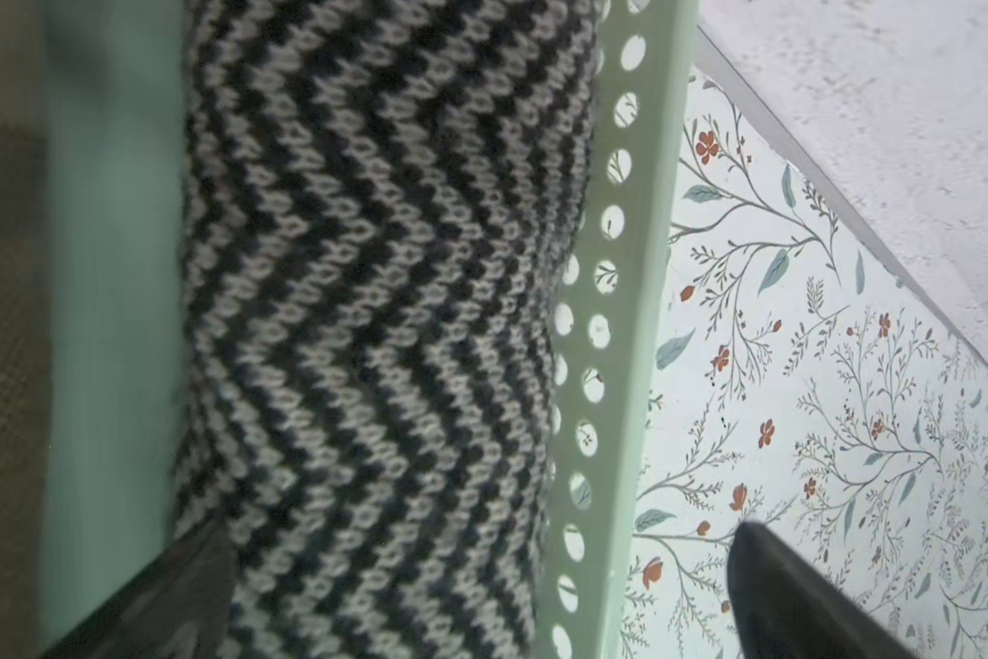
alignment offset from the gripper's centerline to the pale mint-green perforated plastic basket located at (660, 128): right by 0.038 m and up by 0.057 m
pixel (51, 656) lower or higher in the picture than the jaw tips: lower
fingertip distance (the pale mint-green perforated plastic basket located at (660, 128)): 0.090 m
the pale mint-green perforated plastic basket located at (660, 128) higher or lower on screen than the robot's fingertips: higher
